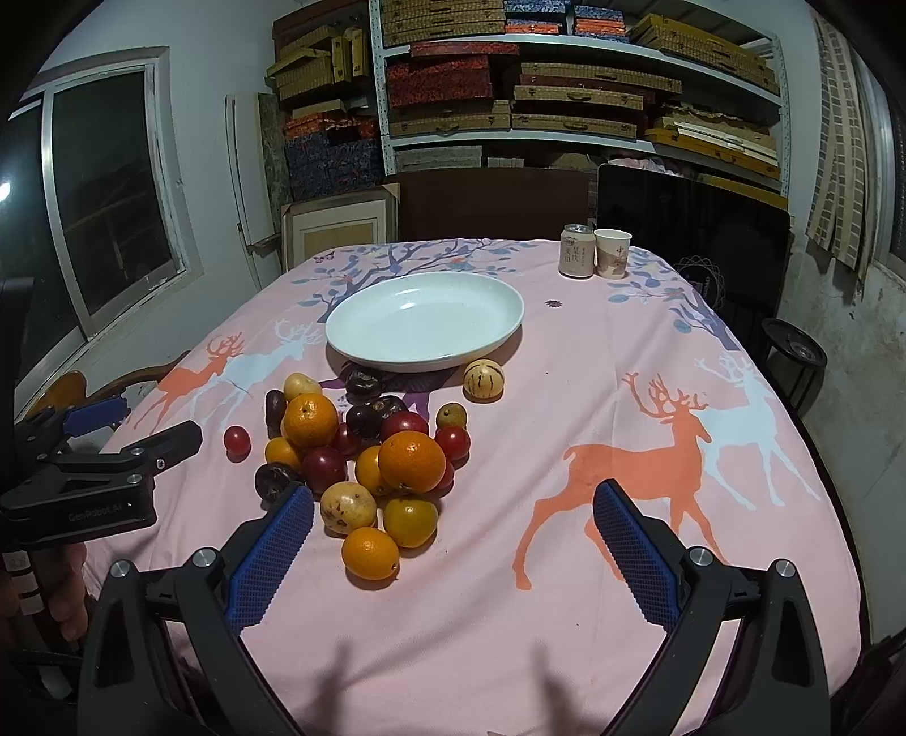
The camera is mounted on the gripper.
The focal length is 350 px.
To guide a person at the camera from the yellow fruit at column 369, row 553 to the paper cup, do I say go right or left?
right
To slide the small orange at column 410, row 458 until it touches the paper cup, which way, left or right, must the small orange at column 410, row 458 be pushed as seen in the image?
right
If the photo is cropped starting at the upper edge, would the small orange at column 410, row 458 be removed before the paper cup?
no
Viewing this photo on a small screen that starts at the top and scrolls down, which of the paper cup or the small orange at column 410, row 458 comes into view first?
the paper cup
